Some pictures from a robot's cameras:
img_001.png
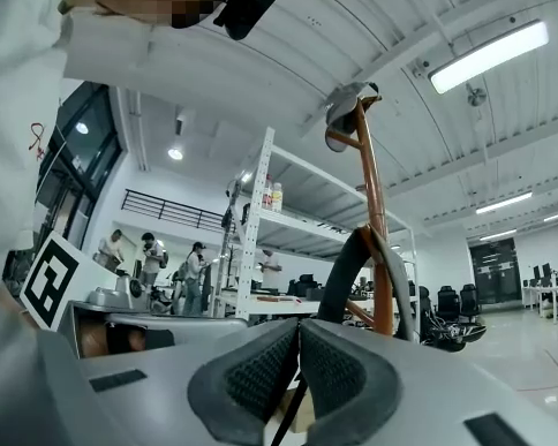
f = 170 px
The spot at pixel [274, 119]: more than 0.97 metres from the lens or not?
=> yes
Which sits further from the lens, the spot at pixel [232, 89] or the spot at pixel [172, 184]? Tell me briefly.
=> Probably the spot at pixel [172, 184].
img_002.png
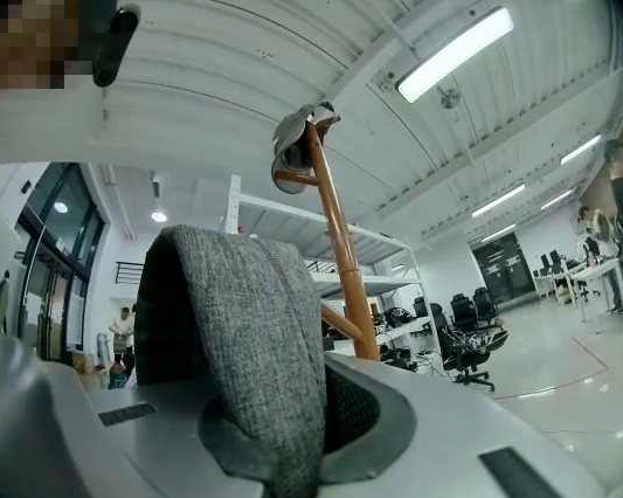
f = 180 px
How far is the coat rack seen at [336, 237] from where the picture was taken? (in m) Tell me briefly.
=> 0.27 metres.
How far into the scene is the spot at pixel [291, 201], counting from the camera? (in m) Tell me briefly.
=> The depth is 2.40 metres.
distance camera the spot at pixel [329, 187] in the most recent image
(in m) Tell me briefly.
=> Around 0.31 metres.
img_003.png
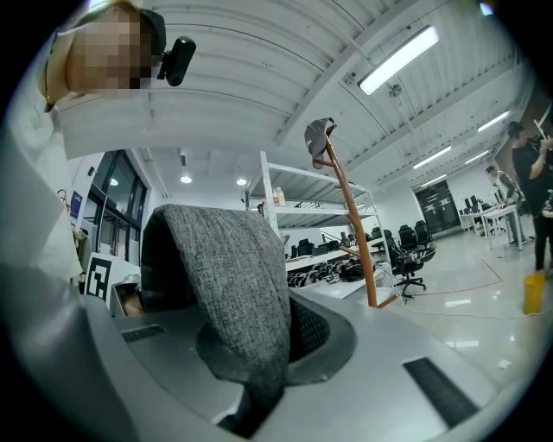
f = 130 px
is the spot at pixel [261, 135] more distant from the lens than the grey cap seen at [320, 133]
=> yes
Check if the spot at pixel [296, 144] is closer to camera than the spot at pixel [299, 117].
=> no
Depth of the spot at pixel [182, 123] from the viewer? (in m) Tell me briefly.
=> Looks like 1.21 metres.
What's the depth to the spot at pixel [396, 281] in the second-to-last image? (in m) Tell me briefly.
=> The depth is 1.45 metres.
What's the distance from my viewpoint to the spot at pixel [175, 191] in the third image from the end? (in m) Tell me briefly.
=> It's 5.79 metres away.
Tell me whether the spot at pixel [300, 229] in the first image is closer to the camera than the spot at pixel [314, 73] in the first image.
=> yes
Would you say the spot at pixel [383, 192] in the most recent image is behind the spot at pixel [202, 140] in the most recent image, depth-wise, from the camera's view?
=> yes
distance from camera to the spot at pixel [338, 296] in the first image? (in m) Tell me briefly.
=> That's 0.24 metres.
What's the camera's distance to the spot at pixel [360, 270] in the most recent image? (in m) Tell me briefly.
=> It's about 1.37 metres away.
